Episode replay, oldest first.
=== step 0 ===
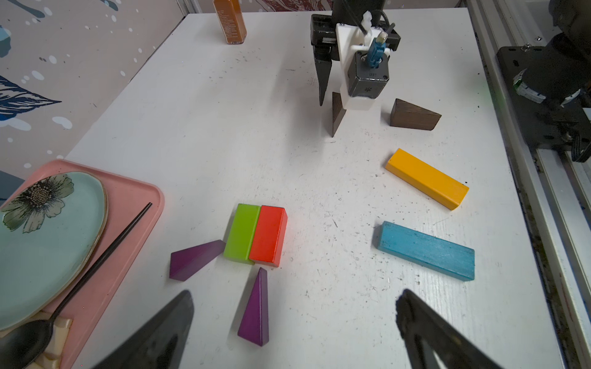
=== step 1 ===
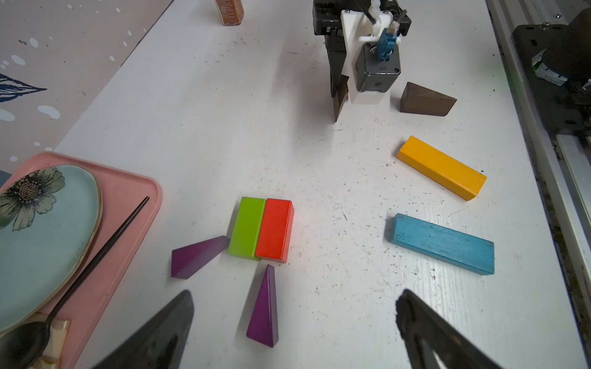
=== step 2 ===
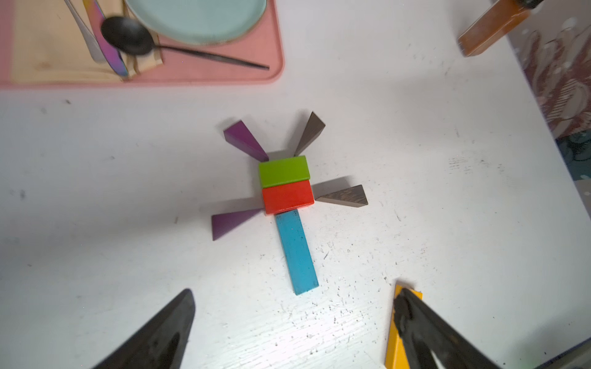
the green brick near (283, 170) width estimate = 2.9 cm
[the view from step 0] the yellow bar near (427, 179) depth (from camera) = 25.7 cm
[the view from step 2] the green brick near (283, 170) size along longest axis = 6.1 cm
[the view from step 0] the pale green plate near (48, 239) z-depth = 28.9 cm
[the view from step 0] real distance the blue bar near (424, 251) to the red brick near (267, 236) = 16.9 cm
